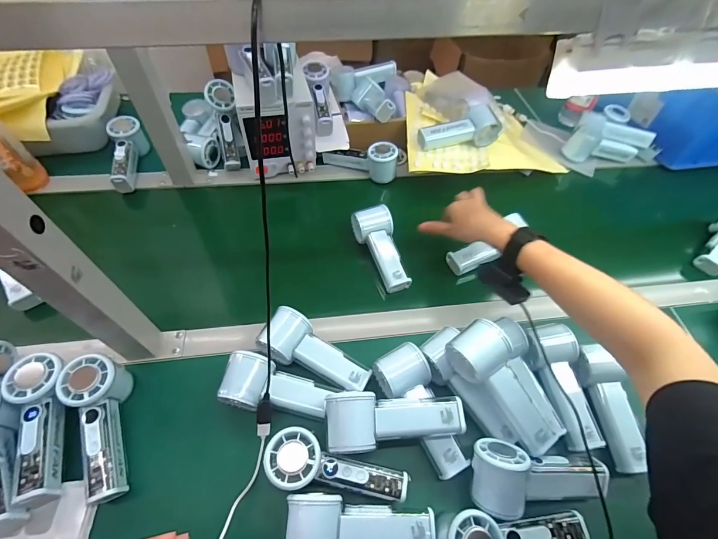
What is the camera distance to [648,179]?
34.47 inches

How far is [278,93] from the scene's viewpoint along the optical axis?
55.8 centimetres

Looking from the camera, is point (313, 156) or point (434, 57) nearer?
point (313, 156)

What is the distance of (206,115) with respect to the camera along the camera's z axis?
0.708 m

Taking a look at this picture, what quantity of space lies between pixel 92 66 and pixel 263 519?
90.6 cm

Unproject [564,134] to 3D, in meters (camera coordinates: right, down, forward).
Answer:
(0.488, -0.321, 0.817)

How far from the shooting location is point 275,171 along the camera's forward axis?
67.3cm

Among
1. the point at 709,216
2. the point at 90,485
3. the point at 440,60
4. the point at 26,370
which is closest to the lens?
the point at 90,485

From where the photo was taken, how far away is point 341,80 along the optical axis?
775 mm

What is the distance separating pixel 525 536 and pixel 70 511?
47.2cm

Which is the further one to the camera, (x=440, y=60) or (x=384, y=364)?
(x=440, y=60)

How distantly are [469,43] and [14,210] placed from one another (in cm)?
222.9

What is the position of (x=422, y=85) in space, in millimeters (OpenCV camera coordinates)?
(150, -437, 817)

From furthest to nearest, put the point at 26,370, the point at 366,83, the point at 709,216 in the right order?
1. the point at 709,216
2. the point at 366,83
3. the point at 26,370

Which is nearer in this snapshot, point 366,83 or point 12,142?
point 12,142

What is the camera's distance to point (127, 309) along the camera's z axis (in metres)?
0.408

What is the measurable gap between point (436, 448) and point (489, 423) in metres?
0.076

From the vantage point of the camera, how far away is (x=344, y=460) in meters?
0.374

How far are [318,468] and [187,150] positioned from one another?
1.906 feet

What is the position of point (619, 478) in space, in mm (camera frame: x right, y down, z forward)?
(311, 249, 411)

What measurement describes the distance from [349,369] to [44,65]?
848 millimetres

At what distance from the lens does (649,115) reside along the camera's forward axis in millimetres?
820

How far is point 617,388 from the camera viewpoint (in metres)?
0.428
